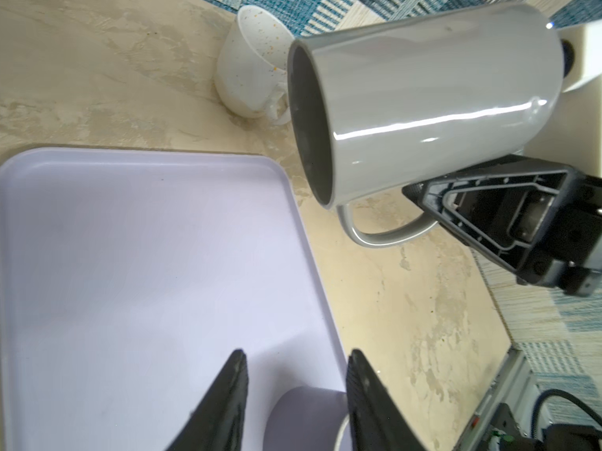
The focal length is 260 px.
Q1. What's the z-distance of the surface at (220, 426) from the camera? Use m.
A1. 0.074m.

Q2. Need depth of the surface at (155, 166) from the camera. Use m.
A2. 0.268m.

Q3. At what distance from the camera does the surface at (140, 115) appear? Use m.
A3. 0.278m.

Q4. In terms of depth, which comes first from the camera: the surface at (264, 246) or the surface at (580, 352)?
A4. The surface at (264, 246).

Q5. Ranking the surface at (79, 31) and the surface at (364, 61) by distance from the camera, which comes out farther?
A5. The surface at (79, 31).

Q6. What distance is there between the surface at (364, 61) and the surface at (79, 31)? Use m.
A6. 0.332m.

